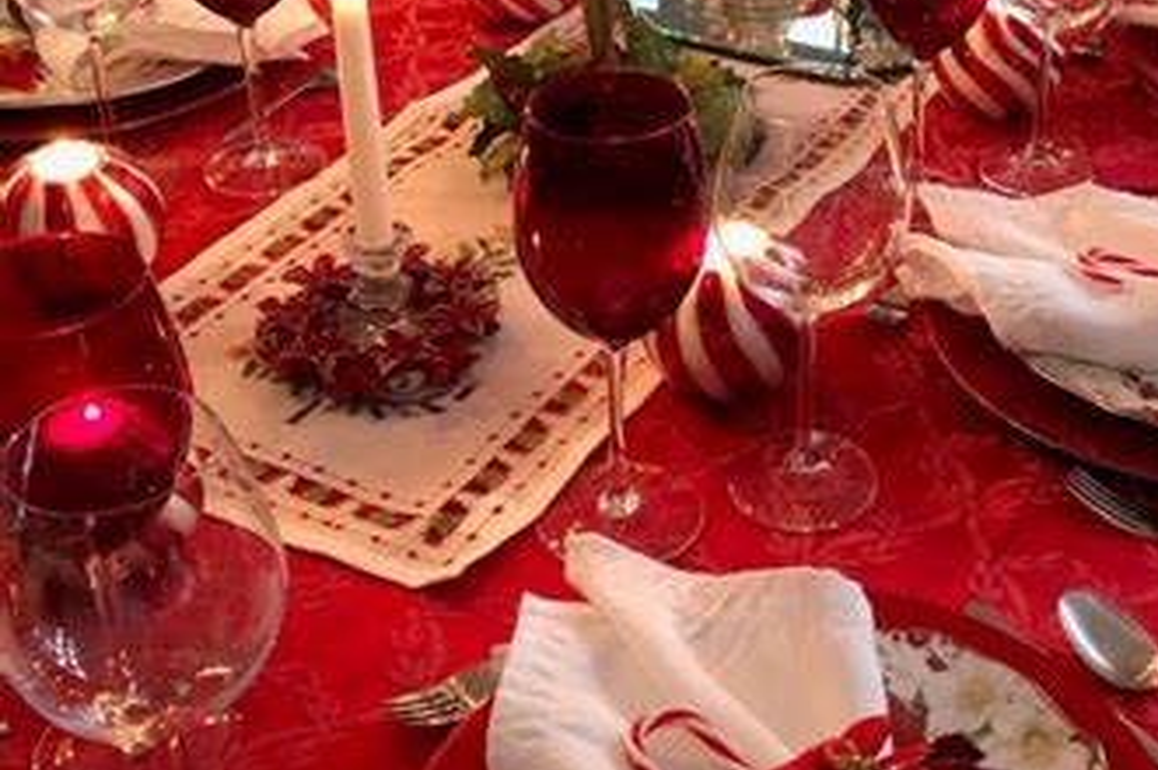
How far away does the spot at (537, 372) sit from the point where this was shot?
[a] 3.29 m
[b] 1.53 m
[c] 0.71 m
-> [b]
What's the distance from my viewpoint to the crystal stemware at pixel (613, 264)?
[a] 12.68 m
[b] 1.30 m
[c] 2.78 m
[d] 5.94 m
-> [b]
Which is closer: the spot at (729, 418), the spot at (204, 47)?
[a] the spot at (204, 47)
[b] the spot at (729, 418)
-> [b]
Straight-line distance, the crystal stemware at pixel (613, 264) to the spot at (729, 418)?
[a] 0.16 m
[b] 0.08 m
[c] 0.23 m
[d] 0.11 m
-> [c]
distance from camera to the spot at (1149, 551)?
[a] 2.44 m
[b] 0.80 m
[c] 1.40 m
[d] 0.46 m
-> [c]
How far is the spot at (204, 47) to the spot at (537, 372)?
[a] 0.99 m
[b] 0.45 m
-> [b]
